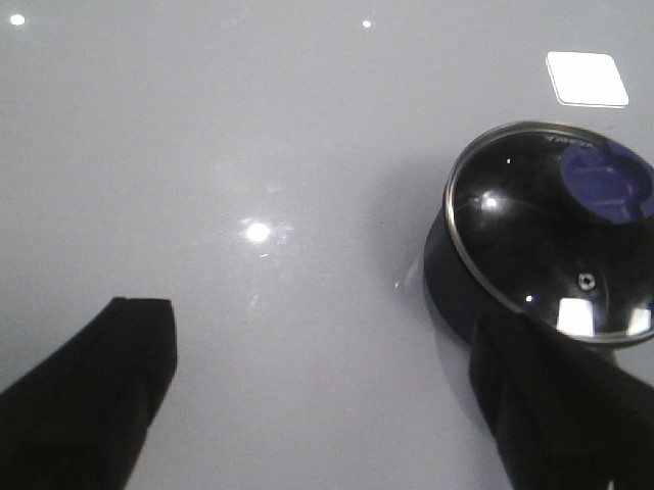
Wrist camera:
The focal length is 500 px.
Operator: For this image, is the camera closer to the spot at pixel 363,142 or not, when compared with the spot at pixel 594,294? Yes or no?
Robot: no
Operator: What's the camera-distance offset of the spot at pixel 252,62 beyond the spot at pixel 307,301 (meters)? Number only.
Robot: 0.134
Operator: between the spot at pixel 610,355 and the spot at pixel 465,107 which is further from camera
Robot: spot at pixel 465,107
Operator: depth of the spot at pixel 153,203
Use meters. Number only.
Robot: 0.435
Operator: How much distance lies between the spot at pixel 610,355 and the spot at pixel 252,62, point to point (meters)? Number only.
Robot: 0.429
Operator: I'd like to know the distance between the spot at pixel 594,294 and the spot at pixel 465,107. Use meters. Number only.
Robot: 0.263
